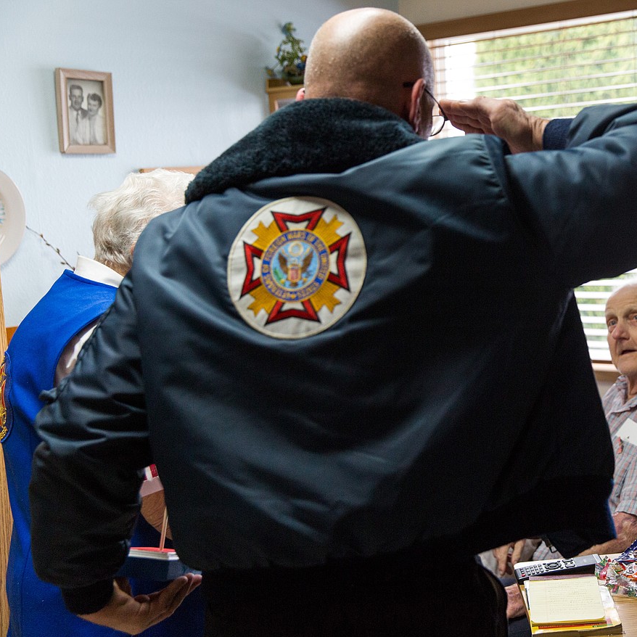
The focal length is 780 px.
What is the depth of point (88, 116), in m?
2.902
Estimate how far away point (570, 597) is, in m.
1.617
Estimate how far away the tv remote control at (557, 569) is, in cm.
184.1
